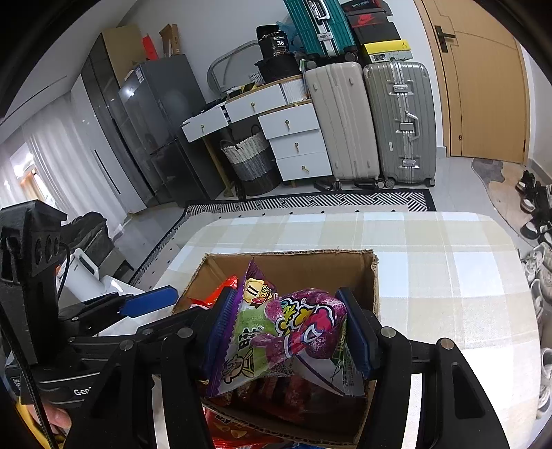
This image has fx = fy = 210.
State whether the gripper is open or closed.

Closed on an item.

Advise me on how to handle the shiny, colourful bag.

Grip gently to avoid crushing it.

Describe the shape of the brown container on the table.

It is rectangular with an open top.

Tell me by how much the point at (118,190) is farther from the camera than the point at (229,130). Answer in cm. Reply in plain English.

65.1 centimeters.

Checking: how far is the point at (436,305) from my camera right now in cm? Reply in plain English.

It's 19.7 centimeters away.

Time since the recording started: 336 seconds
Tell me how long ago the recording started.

The recording started 336 seconds ago.

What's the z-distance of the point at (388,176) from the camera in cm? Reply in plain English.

109.6 centimeters from the camera.

